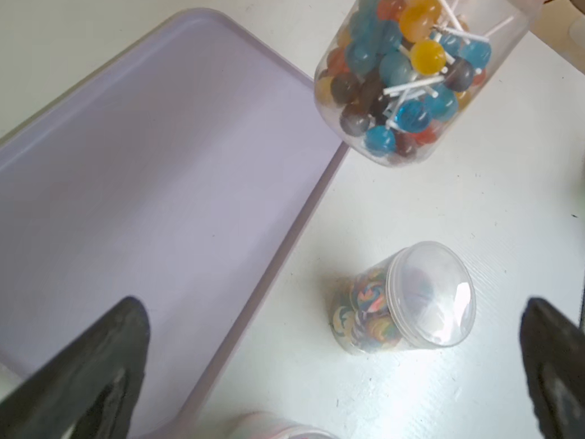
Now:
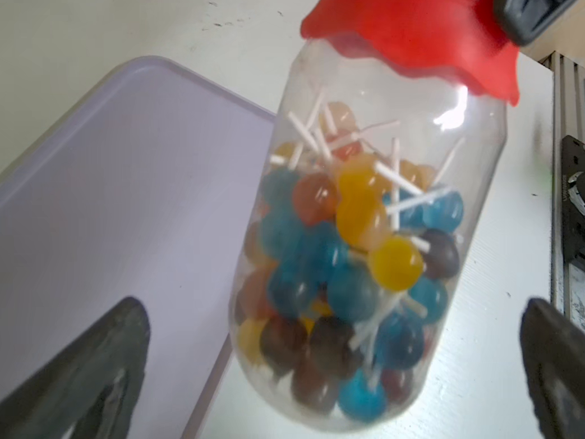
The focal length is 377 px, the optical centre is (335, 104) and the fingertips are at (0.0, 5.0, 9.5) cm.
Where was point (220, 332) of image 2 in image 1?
[255, 273]
